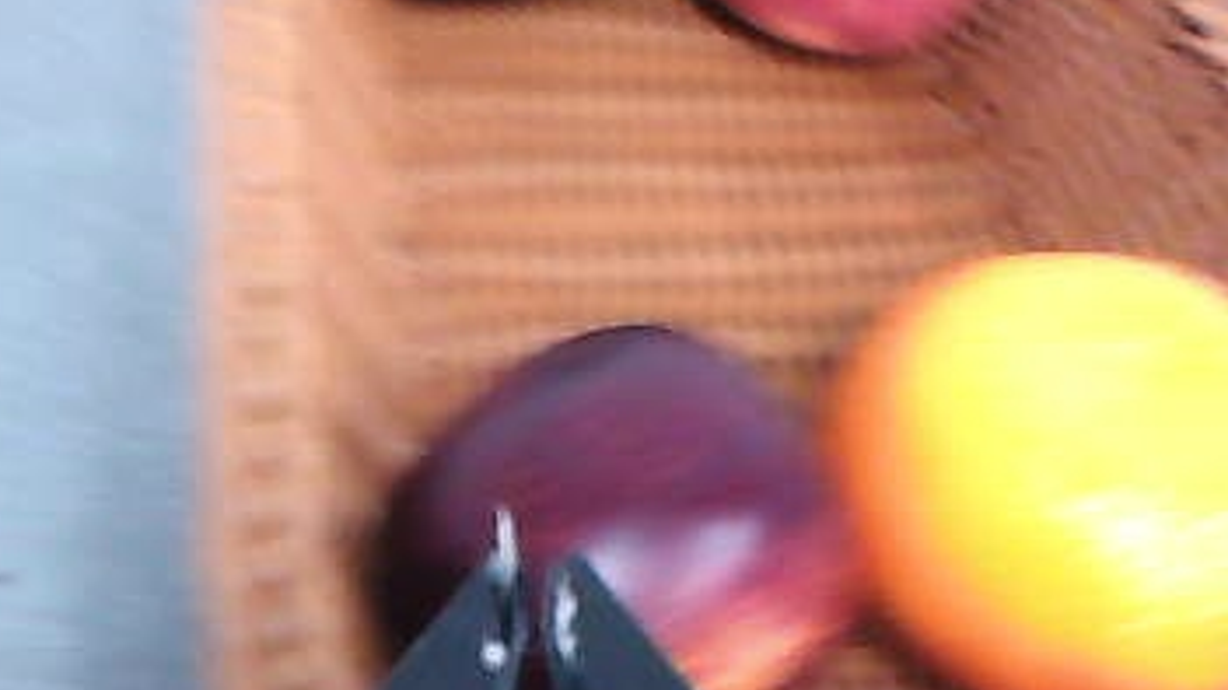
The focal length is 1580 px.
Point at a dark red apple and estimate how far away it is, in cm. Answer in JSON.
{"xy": [638, 450], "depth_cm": 21.2}
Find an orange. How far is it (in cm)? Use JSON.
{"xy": [1107, 478], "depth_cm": 22.2}
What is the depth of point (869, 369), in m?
0.251
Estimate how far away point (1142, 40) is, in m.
0.323
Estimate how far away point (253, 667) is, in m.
0.197
